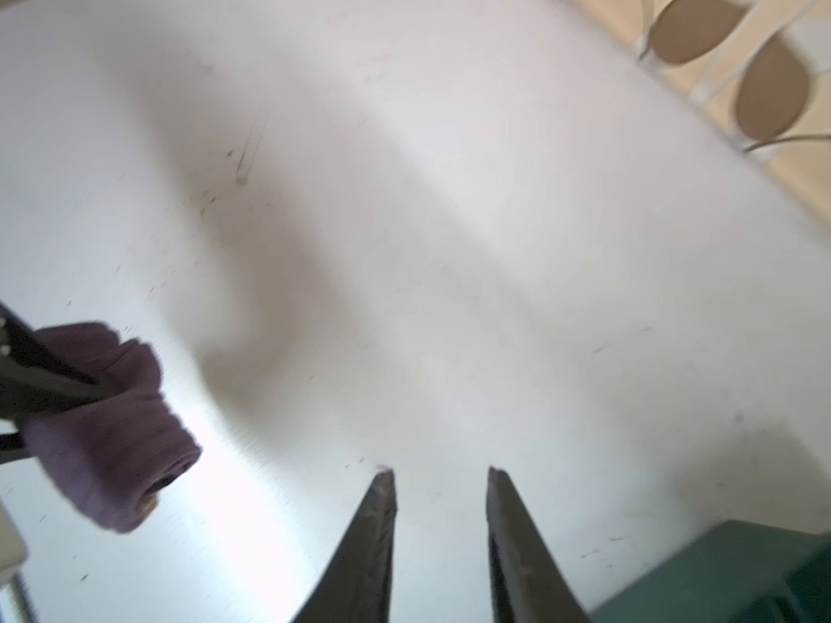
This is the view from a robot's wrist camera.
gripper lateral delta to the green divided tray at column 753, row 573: right 7.2 in
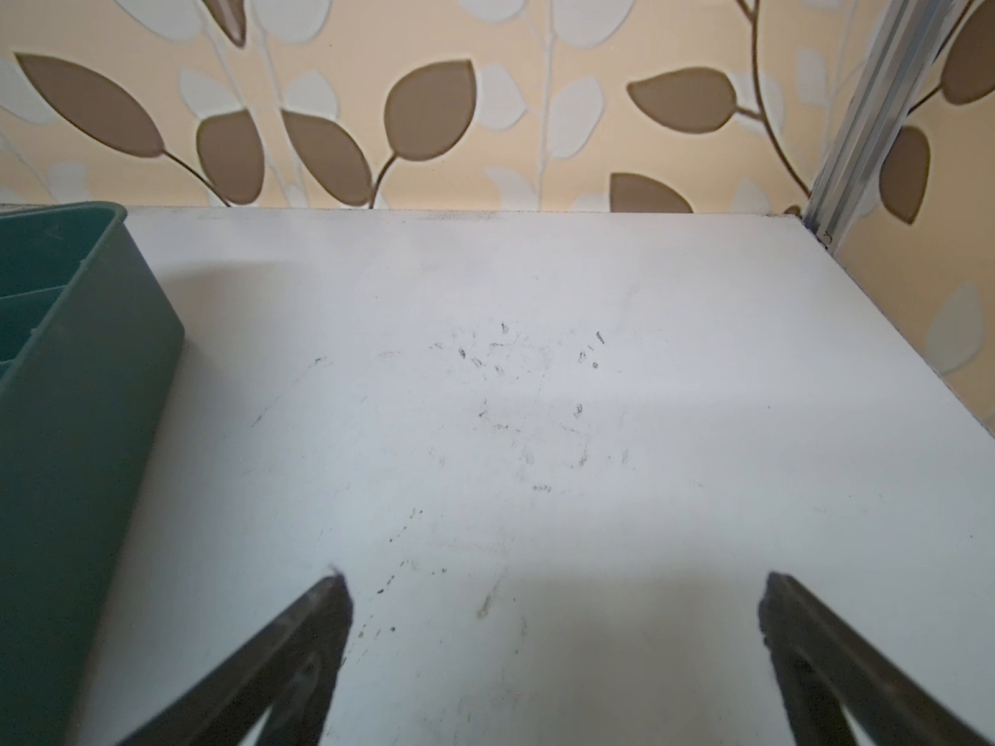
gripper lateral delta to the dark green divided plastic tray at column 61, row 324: left 8.2 in
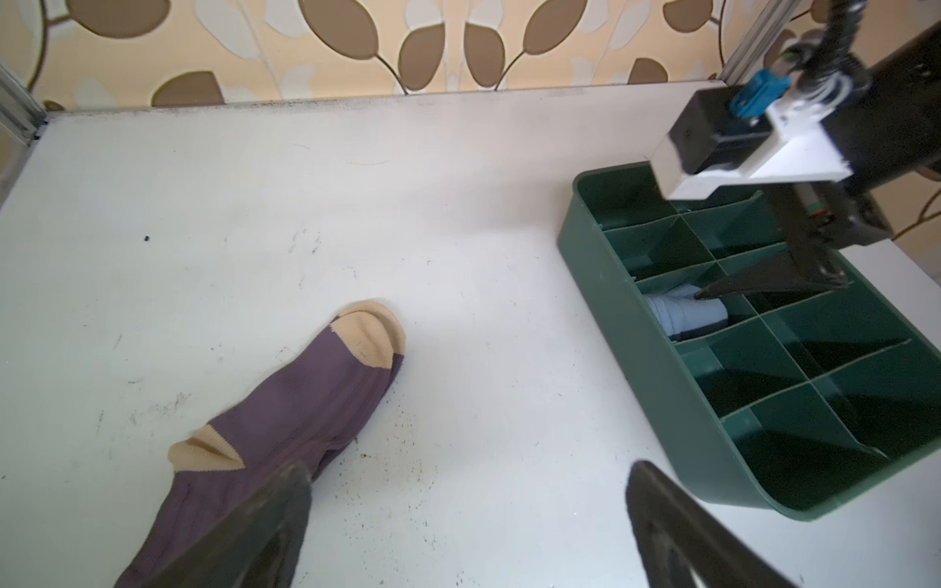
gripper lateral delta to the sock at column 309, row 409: left 5.2 in
